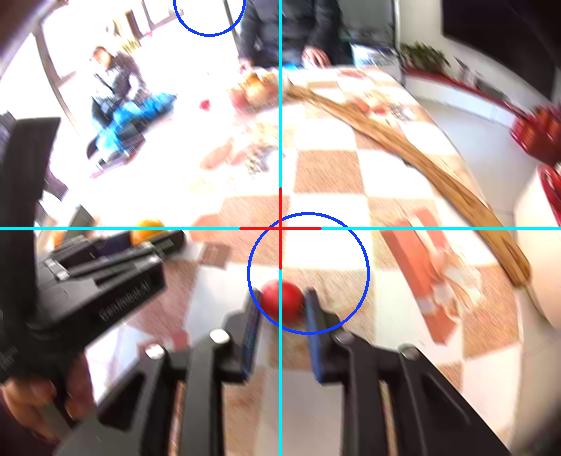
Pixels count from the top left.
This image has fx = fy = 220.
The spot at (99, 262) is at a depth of 8.9 cm.
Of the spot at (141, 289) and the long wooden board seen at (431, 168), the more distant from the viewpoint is the long wooden board seen at (431, 168).
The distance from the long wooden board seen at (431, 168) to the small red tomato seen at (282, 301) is 17.3 cm.
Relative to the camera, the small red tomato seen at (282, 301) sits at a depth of 10.7 cm.
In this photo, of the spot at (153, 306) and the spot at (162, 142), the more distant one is the spot at (162, 142).
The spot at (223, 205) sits 18.4 cm from the camera.
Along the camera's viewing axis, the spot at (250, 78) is 28.4 cm out.
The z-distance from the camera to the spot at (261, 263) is 14.8 cm.
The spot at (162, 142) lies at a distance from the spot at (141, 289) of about 30.5 cm.
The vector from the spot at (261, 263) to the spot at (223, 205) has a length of 7.0 cm.
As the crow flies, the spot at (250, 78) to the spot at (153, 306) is 35.4 cm.
